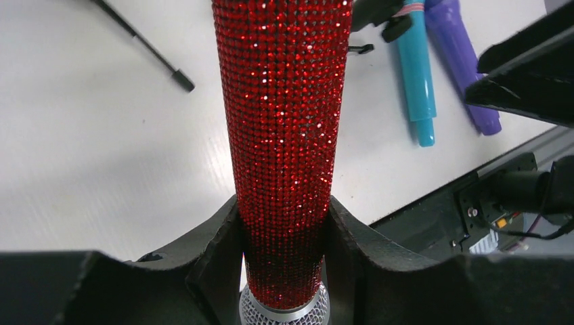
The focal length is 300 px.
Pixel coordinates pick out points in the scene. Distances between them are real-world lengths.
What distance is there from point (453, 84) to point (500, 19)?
0.529ft

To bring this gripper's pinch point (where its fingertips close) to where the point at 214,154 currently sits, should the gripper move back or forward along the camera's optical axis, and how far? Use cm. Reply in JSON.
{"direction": "forward", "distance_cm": 13.8}

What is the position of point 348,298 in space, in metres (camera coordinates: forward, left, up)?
(0.080, -0.016, -0.036)

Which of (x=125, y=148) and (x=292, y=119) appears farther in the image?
(x=125, y=148)

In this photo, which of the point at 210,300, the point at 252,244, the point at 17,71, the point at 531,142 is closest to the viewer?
the point at 210,300

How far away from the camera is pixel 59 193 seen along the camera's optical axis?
238mm

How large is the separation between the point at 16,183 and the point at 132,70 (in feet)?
0.42

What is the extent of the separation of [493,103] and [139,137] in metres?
0.28

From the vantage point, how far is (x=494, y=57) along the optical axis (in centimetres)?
24.9

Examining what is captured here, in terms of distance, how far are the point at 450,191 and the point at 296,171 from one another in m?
0.39

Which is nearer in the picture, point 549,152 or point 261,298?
point 261,298

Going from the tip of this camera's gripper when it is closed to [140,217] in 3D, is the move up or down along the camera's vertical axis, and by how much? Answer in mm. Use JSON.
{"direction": "down", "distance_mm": 28}

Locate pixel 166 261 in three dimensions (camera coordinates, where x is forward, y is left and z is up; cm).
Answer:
(6.7, 2.9, -2.2)

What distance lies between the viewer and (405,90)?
38.3 cm

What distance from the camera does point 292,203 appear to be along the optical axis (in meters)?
0.10

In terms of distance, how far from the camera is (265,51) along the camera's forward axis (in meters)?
0.07

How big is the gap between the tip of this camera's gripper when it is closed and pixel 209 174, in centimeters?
15.6

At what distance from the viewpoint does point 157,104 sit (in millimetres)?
269

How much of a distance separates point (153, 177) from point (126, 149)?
0.03 metres

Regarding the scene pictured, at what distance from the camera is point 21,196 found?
22.9 centimetres

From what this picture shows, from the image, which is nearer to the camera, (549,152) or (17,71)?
(17,71)

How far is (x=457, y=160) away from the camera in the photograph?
1.366ft

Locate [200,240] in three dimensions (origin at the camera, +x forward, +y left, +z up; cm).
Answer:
(8.6, 2.7, -2.2)

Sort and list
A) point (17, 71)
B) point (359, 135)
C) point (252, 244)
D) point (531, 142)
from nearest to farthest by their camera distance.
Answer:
point (252, 244)
point (17, 71)
point (359, 135)
point (531, 142)

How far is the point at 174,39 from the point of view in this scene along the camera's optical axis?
276mm

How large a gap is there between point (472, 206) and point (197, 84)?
398 mm

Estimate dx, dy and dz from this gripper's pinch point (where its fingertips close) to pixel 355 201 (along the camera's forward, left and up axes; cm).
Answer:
(19.8, -7.7, -2.4)
